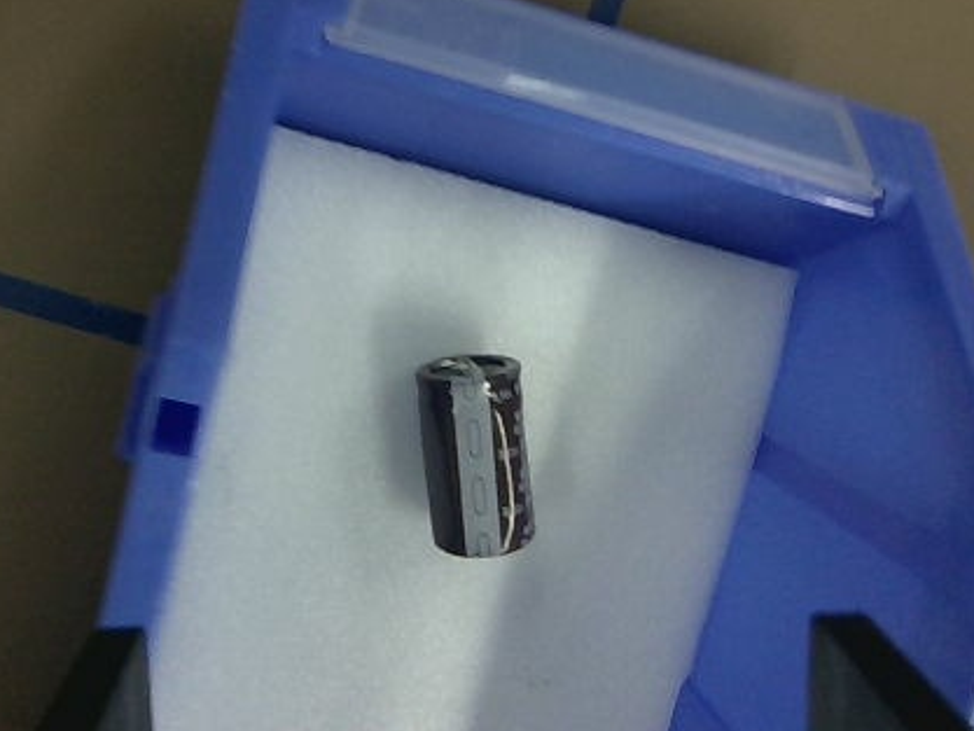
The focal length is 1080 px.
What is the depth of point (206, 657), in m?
0.319
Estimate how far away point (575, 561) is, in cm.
33.4
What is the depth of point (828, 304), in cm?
32.2
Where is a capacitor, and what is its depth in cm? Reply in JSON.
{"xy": [475, 461], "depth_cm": 30.0}
